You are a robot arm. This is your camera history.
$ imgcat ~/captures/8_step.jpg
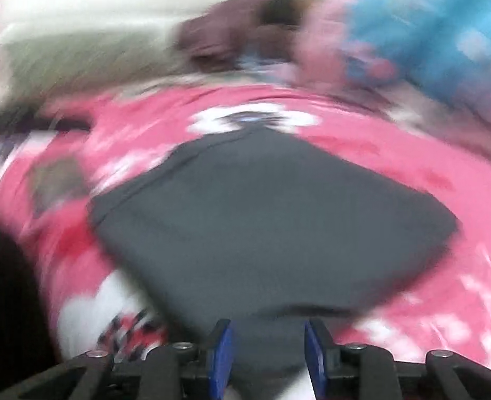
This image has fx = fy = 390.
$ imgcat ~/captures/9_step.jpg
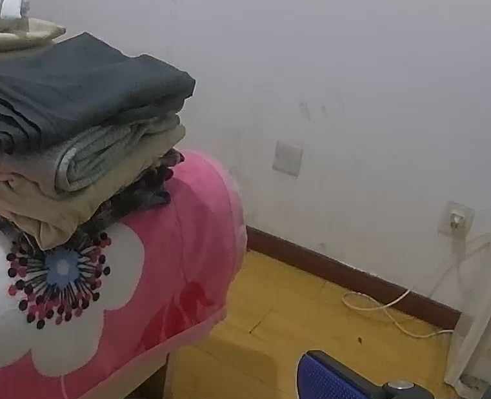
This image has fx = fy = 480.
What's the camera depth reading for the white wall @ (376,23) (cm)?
118.0 cm
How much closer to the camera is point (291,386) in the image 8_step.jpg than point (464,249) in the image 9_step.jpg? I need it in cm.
105.0 cm
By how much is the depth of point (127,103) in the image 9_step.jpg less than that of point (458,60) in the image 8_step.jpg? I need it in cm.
15.1 cm
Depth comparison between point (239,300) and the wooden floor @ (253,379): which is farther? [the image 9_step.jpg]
Point (239,300)
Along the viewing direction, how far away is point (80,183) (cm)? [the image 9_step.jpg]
40.7 cm
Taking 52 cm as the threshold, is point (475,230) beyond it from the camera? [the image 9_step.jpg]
Yes
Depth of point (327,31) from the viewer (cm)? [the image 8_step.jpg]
94.9 cm
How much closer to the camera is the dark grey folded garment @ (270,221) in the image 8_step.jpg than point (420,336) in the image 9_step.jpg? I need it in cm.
94.6 cm
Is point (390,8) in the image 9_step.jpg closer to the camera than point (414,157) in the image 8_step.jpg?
No
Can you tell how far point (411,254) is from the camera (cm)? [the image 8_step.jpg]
26.7 cm
